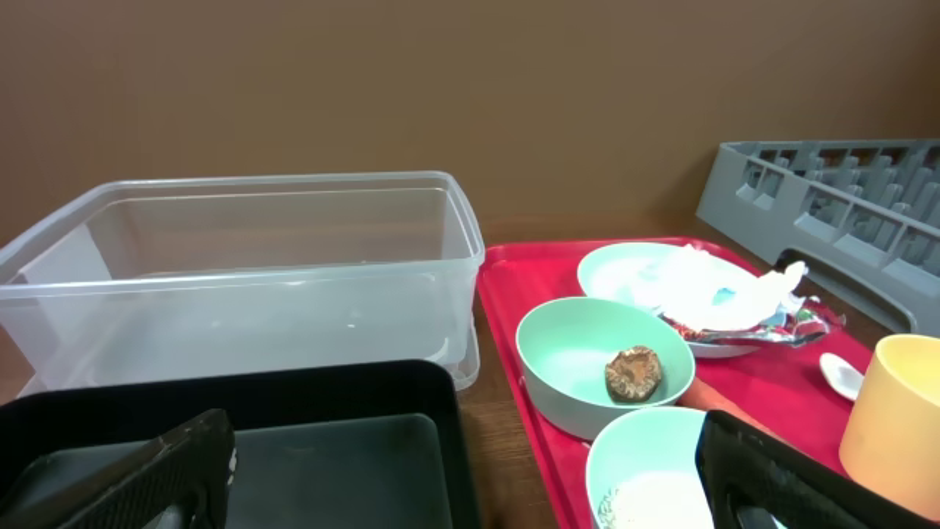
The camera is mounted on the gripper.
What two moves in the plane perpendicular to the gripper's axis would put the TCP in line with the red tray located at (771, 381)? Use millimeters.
235 millimeters to the right, 171 millimeters down.
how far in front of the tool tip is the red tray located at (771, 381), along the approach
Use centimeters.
Around 22.1 centimeters.
